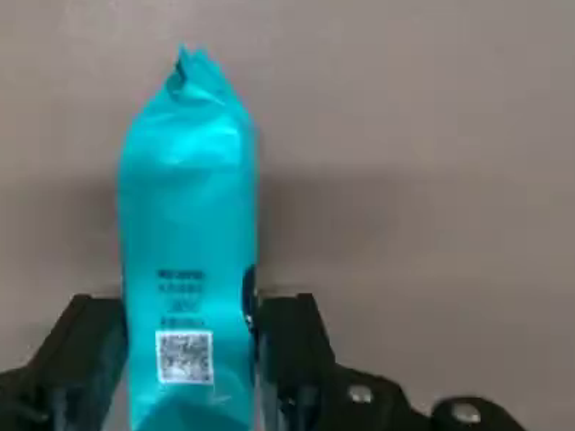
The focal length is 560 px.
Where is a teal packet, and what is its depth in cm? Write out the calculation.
Pixel: (188, 171)
Edges: (124, 267), (253, 267)
Size in pixels = 253 - 124 = 129 px
Actual size: about 3.3 cm
Depth = focal length * actual size / size in pixels = 560 * 3.3 / 129 = 14.3 cm
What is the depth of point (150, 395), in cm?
14.5
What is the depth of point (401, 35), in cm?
19.0
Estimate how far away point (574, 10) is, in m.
0.192
